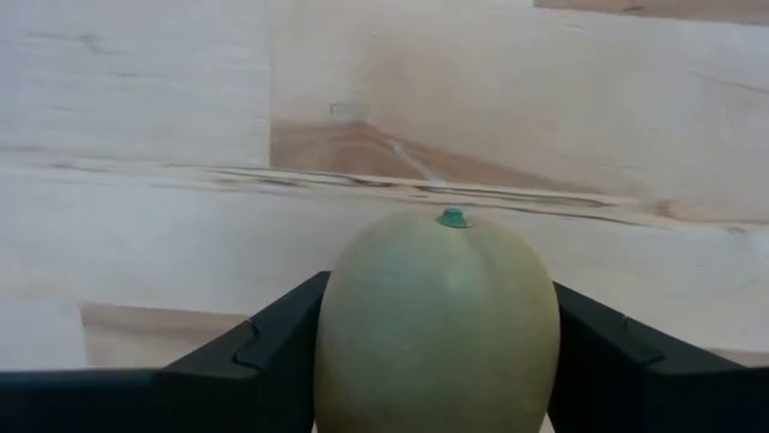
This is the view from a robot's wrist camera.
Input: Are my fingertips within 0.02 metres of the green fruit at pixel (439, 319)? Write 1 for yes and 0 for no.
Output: 0
